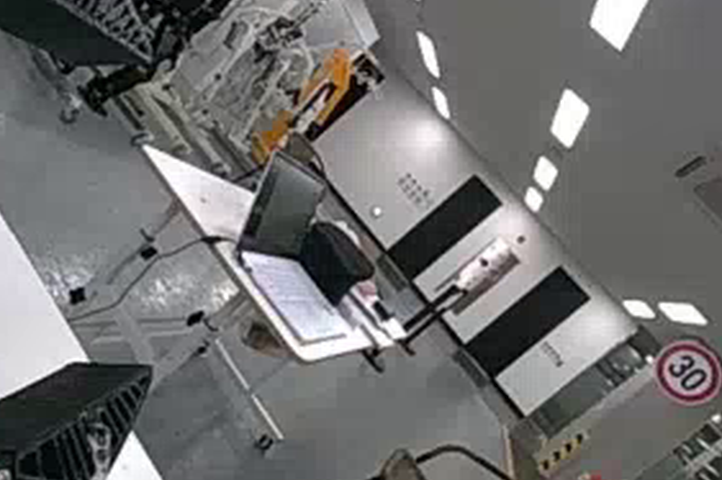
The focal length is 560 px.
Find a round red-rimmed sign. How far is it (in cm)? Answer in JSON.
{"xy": [687, 365], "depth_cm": 418.0}
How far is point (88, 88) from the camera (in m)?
3.265
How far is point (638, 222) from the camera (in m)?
5.633
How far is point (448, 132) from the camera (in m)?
9.062
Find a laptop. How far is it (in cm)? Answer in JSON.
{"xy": [294, 188], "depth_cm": 132.0}
